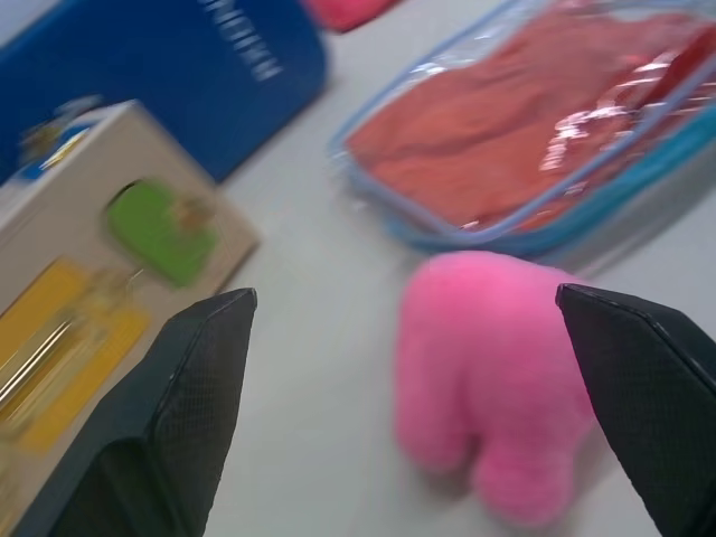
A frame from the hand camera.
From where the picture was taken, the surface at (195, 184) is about 11.0 in away.
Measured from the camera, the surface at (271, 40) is 15.6 in away.
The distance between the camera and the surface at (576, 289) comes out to 3.8 in.
